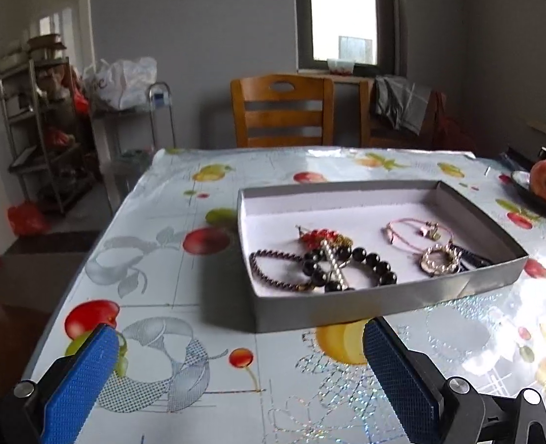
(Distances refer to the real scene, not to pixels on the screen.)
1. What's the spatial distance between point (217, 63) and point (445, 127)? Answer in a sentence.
I'd say 103.4 centimetres.
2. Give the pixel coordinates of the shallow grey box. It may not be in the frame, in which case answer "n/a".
(388, 301)
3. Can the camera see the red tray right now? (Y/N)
N
